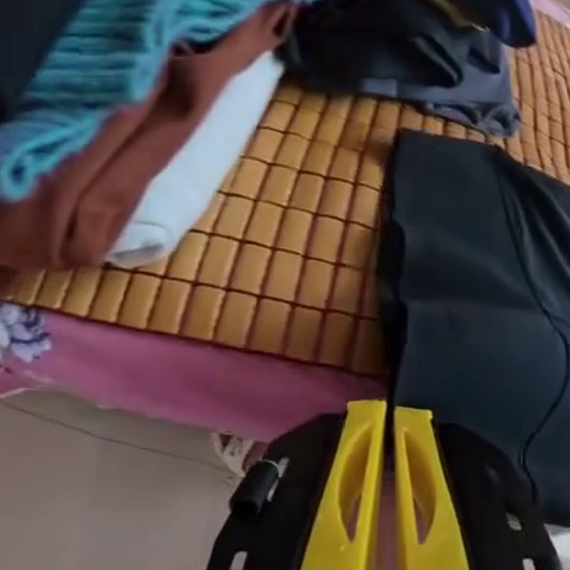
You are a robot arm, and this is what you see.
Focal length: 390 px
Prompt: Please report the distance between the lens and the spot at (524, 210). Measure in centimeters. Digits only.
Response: 32

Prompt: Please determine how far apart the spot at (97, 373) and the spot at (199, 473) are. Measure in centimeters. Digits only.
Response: 51

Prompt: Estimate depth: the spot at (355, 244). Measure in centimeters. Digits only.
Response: 32

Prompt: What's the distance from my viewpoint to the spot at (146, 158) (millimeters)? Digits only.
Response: 183

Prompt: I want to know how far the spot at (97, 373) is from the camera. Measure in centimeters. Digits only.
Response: 29

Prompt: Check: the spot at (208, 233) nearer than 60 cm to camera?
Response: yep

